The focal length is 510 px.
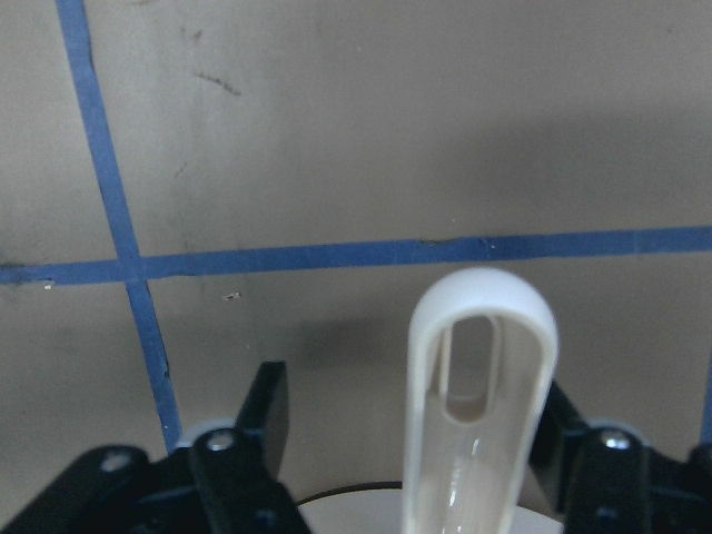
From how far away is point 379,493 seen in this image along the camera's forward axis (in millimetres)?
231

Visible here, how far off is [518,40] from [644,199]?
0.239ft

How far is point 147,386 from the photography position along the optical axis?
0.23m

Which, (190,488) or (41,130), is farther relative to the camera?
(41,130)

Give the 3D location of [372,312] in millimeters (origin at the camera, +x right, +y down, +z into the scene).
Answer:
(5, 19, 209)

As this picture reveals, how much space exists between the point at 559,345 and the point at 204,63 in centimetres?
17.4

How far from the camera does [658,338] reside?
200 millimetres

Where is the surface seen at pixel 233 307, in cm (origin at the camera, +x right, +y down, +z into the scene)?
(-5.3, 1.8, 21.5)

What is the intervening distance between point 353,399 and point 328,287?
0.167ft

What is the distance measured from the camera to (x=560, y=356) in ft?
0.68

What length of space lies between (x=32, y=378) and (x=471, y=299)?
0.21 meters

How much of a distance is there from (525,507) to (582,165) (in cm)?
15.1

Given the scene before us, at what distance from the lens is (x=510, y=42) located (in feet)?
0.58

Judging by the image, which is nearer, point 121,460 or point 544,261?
point 121,460

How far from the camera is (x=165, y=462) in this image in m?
0.11

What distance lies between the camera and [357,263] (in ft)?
0.67

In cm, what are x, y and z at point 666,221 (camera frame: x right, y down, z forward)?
(11.2, -1.6, 18.8)

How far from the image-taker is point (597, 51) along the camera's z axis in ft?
0.57

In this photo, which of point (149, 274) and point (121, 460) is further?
point (149, 274)

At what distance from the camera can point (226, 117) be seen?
7.64 inches

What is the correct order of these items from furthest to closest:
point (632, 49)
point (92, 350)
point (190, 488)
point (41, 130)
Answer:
point (92, 350), point (41, 130), point (632, 49), point (190, 488)

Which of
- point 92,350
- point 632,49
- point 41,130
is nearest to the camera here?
point 632,49

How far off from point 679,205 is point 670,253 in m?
0.02
